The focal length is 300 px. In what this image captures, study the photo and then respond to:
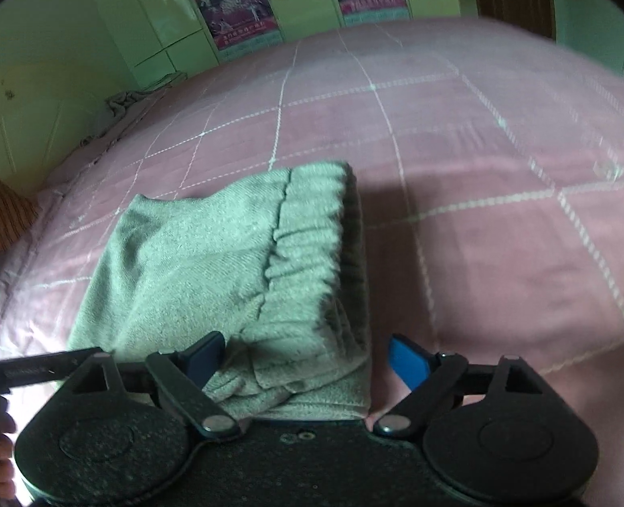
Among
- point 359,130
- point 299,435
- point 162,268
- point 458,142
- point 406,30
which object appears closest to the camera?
point 299,435

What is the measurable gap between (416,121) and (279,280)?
28.2 centimetres

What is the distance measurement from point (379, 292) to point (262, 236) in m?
0.089

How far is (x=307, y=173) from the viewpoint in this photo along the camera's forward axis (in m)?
0.219

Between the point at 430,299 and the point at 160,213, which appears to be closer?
the point at 430,299

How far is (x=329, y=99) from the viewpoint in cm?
42.9

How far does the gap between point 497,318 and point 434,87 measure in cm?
36.9

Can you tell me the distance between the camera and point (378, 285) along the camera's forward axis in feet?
0.686

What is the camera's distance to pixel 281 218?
197 millimetres

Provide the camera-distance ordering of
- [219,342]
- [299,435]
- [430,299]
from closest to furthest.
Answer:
[299,435] < [219,342] < [430,299]

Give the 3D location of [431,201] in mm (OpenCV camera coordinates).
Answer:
(103, -45, 243)

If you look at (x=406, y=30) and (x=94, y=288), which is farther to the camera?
(x=406, y=30)

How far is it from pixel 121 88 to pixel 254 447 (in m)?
1.986

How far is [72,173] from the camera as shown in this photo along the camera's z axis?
0.721 metres

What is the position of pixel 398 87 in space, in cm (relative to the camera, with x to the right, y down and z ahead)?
(13.2, -25.9, 40.1)

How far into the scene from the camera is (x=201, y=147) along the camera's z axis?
17.98 inches

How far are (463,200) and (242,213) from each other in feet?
0.602

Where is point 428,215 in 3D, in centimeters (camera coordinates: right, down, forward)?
(9.6, -3.2, 23.4)

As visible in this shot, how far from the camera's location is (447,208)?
23.3 cm

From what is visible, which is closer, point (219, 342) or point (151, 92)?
point (219, 342)

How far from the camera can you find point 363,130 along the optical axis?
34.4 cm

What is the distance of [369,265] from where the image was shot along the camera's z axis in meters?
0.221

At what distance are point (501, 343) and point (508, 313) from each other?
0.022 metres
